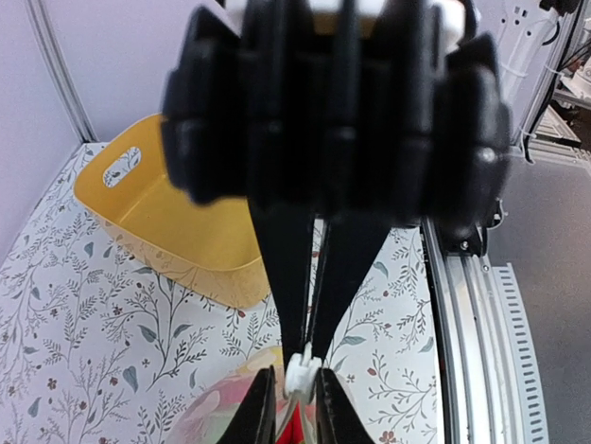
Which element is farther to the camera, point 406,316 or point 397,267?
point 397,267

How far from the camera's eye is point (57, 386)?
11.78 inches

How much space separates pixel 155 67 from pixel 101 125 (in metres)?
0.236

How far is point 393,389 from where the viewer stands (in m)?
0.315

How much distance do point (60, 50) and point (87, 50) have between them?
3.02 inches

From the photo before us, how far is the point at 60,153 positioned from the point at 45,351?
0.461 m

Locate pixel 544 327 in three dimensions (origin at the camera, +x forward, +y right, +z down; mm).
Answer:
(341, 346, 148)

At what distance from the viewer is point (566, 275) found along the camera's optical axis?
1.272 ft

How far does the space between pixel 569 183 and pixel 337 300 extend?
735 millimetres

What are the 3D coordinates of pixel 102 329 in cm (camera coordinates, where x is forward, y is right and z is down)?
(35.6, -25.3, 14.2)

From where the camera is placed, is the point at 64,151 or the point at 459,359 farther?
the point at 64,151

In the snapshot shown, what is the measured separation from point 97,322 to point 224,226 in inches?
8.99

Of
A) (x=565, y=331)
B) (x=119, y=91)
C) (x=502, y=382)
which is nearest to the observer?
(x=502, y=382)

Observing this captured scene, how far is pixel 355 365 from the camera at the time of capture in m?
0.335

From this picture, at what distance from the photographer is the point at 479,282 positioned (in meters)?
0.394

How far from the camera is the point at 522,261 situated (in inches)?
16.18

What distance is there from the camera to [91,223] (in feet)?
1.547

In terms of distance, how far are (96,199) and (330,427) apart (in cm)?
46.6

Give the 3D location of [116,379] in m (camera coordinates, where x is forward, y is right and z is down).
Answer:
(0.316, -0.215, 0.190)

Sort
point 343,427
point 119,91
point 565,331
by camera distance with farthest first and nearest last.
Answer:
point 119,91 > point 565,331 > point 343,427

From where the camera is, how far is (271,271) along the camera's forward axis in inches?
3.99

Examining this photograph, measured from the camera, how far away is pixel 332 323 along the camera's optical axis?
0.104m

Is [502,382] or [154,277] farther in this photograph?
[154,277]
